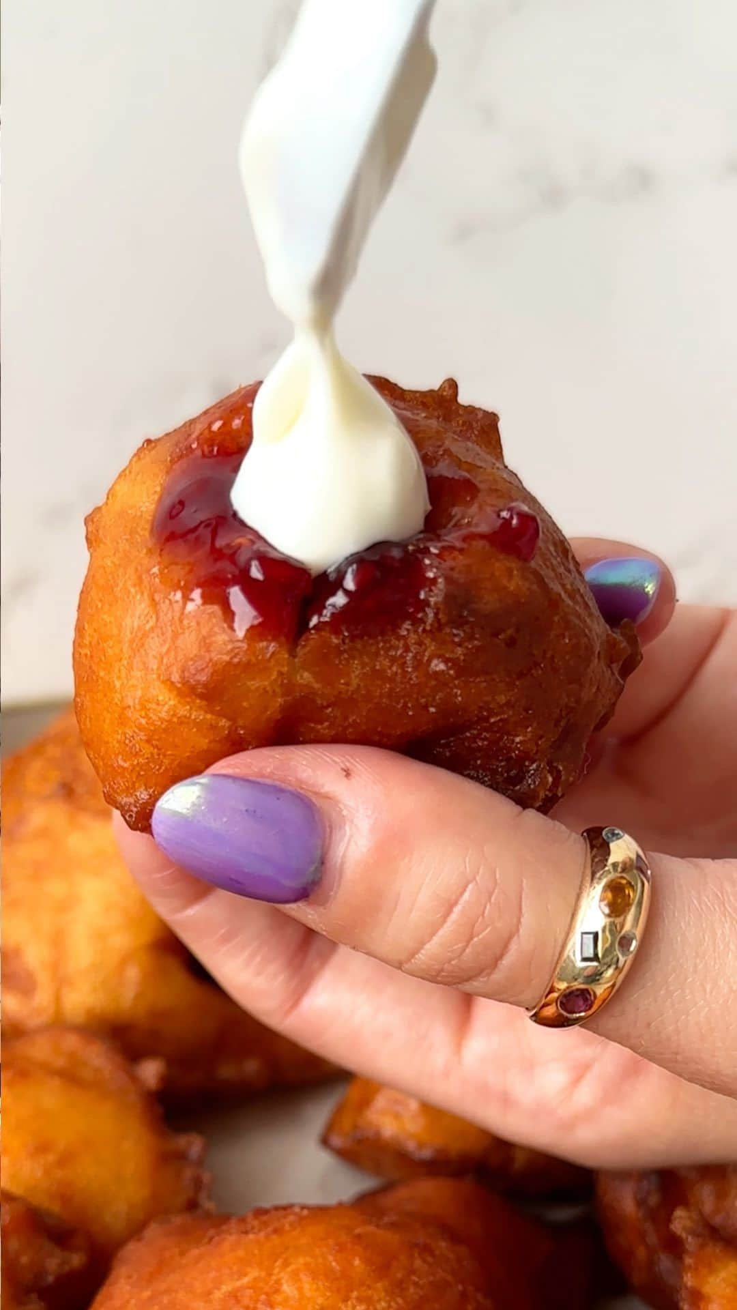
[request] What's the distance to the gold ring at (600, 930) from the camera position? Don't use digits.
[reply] Twenty centimetres.
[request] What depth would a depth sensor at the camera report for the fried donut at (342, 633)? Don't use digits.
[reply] Nineteen centimetres.
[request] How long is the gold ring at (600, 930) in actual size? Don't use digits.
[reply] Two centimetres.
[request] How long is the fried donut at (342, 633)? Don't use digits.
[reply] Six centimetres.
